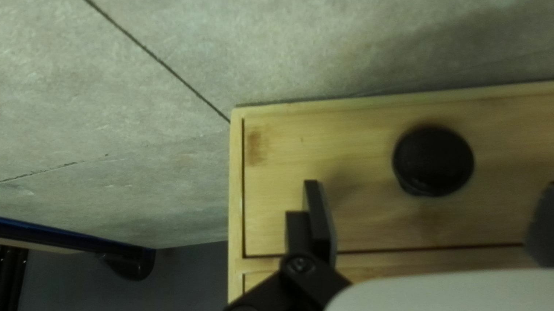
Query: What distance separates the round black knob near <432, 160> from the camera? [centimetres]
Result: 16.9
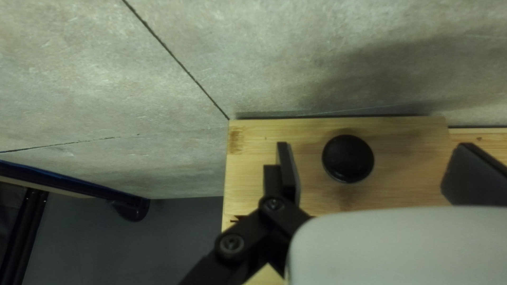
Query: What distance separates the black knob near <348, 158> from the camera? [centimetres]
Result: 19.0
